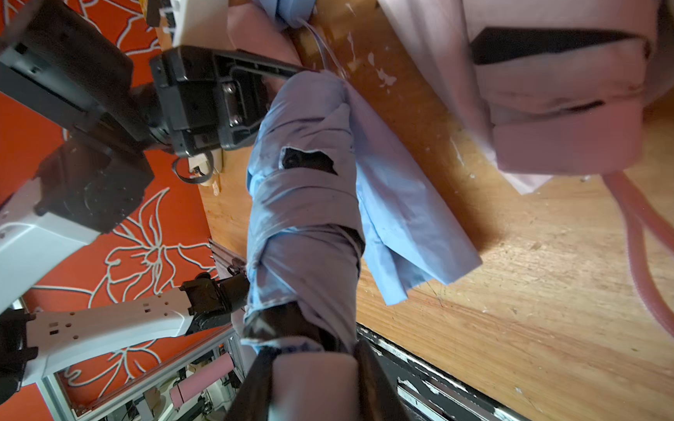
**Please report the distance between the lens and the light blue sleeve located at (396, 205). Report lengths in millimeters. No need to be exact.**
184

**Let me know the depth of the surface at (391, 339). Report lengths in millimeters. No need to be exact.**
280

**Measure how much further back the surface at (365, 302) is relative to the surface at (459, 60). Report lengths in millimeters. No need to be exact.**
151

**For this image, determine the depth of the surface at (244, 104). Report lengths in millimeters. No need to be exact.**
201

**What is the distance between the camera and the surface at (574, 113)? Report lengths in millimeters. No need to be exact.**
105

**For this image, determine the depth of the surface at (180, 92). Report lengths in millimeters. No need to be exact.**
180

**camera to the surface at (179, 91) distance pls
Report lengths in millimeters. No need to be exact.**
180

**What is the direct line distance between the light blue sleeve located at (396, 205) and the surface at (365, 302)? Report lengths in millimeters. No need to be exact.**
149

